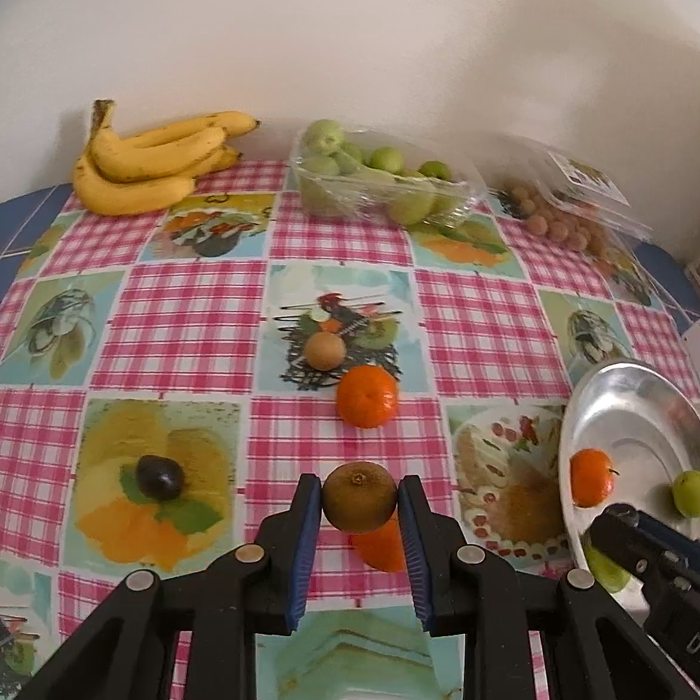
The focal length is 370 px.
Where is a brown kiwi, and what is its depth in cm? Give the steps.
Location: (360, 494)
Endpoints: (359, 461), (359, 533)
Size in pixels = 533 - 461 = 72 px
Actual size ~ 2.4 cm
Distance = focal length * actual size / size in pixels = 370 * 2.4 / 72 = 12.3 cm
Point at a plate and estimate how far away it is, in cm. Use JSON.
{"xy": [625, 410], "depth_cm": 26.0}
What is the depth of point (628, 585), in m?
0.186
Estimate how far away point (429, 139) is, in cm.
37.3
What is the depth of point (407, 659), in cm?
15.9
